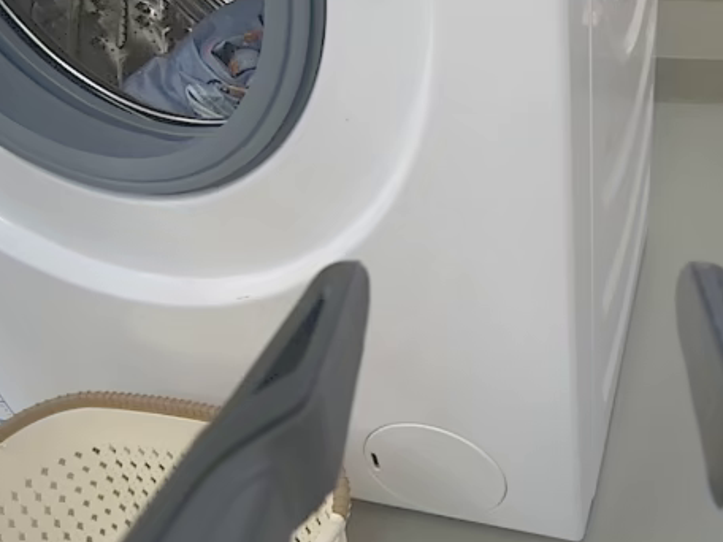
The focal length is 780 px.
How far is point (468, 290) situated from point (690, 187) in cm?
58.6

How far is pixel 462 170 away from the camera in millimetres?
386

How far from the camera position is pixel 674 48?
1.030m

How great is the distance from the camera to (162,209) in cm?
52.8

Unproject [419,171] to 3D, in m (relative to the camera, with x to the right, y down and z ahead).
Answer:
(0.029, -0.050, 0.397)

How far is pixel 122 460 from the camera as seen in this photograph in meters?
0.643

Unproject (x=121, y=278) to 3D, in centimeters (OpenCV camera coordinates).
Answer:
(-16.0, 0.2, 57.2)

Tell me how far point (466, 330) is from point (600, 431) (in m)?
0.179

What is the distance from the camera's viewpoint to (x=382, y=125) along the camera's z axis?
0.409 m

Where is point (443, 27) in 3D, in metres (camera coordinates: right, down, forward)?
(0.035, -0.108, 0.339)

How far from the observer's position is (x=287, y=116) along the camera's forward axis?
0.433 metres

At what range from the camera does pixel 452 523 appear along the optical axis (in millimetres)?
619

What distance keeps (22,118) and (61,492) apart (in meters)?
0.283

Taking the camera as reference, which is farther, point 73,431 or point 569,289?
point 73,431

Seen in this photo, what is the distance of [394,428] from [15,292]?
29.0cm

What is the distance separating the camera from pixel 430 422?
1.739 ft

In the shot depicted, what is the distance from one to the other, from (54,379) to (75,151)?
23.3cm

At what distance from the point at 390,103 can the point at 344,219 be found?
0.089 m

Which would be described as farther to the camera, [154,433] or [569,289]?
[154,433]

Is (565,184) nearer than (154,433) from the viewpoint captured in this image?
Yes

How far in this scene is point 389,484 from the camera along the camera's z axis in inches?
23.59
